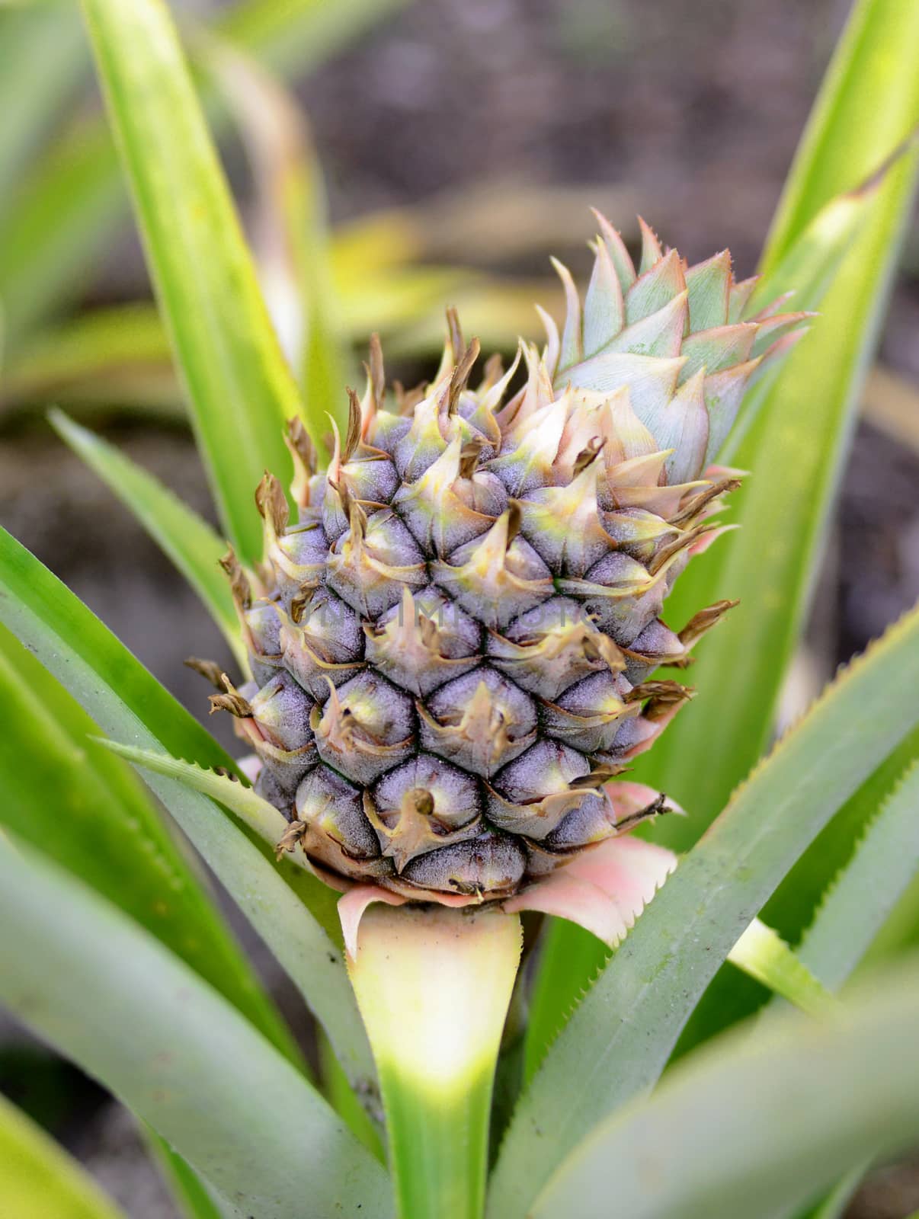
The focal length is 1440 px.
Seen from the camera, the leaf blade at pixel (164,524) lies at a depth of 33.5 cm.
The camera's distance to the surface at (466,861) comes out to 27.6 cm.
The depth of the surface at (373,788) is 27.6 cm.
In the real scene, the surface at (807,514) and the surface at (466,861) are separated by 14.4 cm, point to point.
